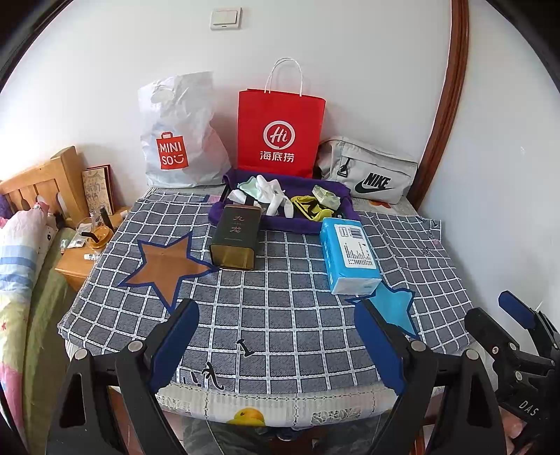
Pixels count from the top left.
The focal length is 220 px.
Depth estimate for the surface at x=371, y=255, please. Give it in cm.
38.5 cm
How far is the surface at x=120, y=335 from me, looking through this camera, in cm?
25.7 cm
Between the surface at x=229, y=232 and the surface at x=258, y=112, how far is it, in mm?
346 mm
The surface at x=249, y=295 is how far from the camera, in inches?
14.2 in
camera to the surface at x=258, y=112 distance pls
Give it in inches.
19.3 in
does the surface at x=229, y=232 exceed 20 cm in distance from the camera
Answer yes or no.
yes
